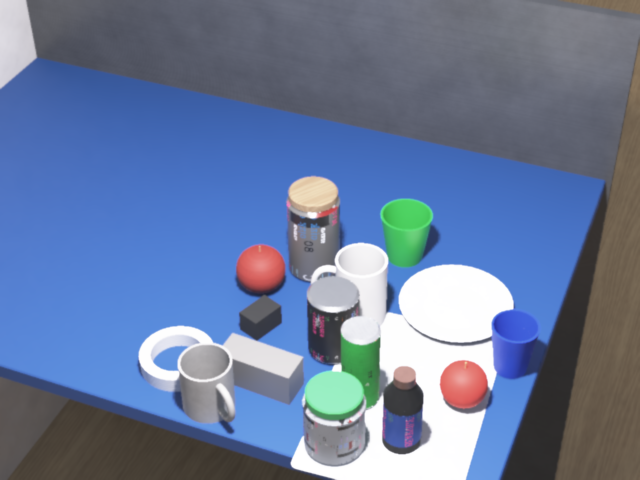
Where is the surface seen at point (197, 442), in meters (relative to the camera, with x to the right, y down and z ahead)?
(-0.289, 0.478, 2.677)

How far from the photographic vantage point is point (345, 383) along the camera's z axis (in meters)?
1.460

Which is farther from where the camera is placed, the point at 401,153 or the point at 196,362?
the point at 401,153

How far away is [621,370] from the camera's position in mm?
2846

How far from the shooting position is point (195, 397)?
151.6 centimetres

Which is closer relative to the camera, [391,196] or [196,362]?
[196,362]

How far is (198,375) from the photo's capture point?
5.184ft

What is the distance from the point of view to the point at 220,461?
263.2 cm

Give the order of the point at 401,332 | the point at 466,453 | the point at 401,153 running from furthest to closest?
1. the point at 401,153
2. the point at 401,332
3. the point at 466,453

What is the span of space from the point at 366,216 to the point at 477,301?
0.271m

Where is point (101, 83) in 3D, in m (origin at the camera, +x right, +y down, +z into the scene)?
(-0.430, -0.308, 2.230)

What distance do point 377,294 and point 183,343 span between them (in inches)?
11.52

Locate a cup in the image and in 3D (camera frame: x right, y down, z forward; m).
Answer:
(513, 341), at (0.264, 0.138, 1.547)

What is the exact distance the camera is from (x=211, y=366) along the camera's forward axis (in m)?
1.574

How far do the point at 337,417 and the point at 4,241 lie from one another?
0.721 m

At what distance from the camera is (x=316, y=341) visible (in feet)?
5.270

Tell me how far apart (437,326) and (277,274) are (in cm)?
25.2

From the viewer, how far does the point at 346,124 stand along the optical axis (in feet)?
6.925

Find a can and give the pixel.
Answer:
(362,354)
